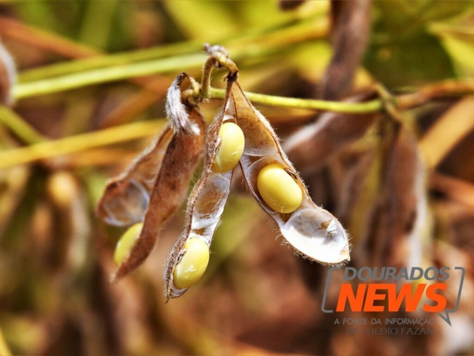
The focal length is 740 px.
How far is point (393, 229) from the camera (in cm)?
20.7
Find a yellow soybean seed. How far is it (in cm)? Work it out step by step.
Location: (191, 263)
Edges: (179, 289), (202, 240)
Size in the image = sqrt((202 - 179)^2 + (289 - 240)^2) = 54 px
True size: about 1.0 cm
Distance = focal length * true size / size in the image = 740 * 1.0 / 54 = 13.7 cm
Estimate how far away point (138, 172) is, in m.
0.181
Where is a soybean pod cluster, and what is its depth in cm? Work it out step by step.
Location: (213, 188)
Edges: (105, 190), (336, 219)
Size in the image = sqrt((336 - 105)^2 + (219 - 190)^2) = 233 px
True size: about 4.9 cm
Distance = focal length * true size / size in the image = 740 * 4.9 / 233 = 15.6 cm
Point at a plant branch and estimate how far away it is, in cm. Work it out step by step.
Location: (305, 102)
Edges: (210, 93), (379, 109)
Size in the image = sqrt((379 - 210)^2 + (109 - 93)^2) = 170 px
True size: about 3.7 cm
Distance = focal length * true size / size in the image = 740 * 3.7 / 170 = 16.1 cm
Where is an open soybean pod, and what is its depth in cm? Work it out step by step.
Location: (201, 212)
Edges: (178, 295), (232, 81)
Size in the image = sqrt((232 - 178)^2 + (295 - 81)^2) = 221 px
True size: about 4.4 cm
Distance = focal length * true size / size in the image = 740 * 4.4 / 221 = 14.7 cm
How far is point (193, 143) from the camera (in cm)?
15.6
